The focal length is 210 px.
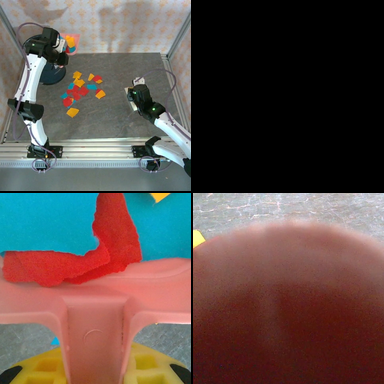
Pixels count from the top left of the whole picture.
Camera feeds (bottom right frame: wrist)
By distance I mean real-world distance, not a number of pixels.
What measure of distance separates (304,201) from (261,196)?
0.103 metres

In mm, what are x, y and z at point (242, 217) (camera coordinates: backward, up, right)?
(-438, 151, -98)

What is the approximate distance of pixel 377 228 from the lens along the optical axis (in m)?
0.397

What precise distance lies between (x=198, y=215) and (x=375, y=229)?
376 mm

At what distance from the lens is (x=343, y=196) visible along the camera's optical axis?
457 mm

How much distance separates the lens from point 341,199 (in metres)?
0.450

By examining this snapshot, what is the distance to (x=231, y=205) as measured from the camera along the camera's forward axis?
0.460 m

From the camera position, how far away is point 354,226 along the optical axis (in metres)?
0.404

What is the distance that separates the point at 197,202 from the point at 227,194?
0.227 ft

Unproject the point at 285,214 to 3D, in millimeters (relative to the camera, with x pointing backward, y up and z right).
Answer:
(-434, 158, -7)

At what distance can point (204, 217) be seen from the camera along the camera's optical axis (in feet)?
1.465

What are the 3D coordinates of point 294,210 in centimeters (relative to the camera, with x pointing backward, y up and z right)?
(-44.0, 17.0, 1.3)

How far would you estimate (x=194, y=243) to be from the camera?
40.8 centimetres

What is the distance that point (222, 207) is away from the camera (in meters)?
0.460

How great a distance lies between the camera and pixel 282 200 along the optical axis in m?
0.460
